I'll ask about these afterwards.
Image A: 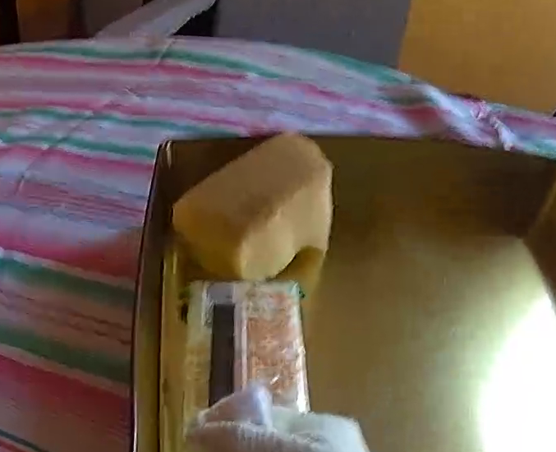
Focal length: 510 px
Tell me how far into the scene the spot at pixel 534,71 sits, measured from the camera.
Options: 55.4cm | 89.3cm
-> 89.3cm
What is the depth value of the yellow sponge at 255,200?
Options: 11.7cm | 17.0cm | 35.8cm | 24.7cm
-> 24.7cm
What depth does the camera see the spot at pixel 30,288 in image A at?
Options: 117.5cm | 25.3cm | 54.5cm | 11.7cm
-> 25.3cm
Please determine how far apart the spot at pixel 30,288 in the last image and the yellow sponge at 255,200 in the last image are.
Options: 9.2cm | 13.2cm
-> 13.2cm
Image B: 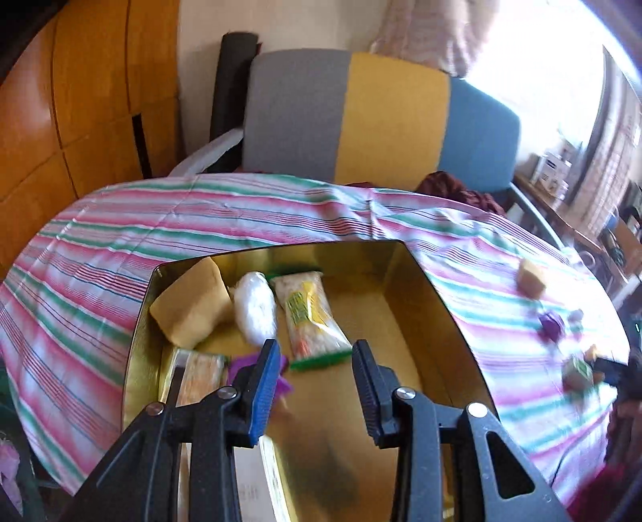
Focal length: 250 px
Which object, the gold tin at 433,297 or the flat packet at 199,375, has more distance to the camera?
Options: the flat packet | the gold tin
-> the gold tin
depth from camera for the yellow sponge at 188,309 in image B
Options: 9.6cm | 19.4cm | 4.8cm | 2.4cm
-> 19.4cm
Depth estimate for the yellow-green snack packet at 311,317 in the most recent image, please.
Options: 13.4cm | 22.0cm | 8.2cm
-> 22.0cm
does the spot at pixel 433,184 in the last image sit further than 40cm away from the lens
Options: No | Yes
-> Yes
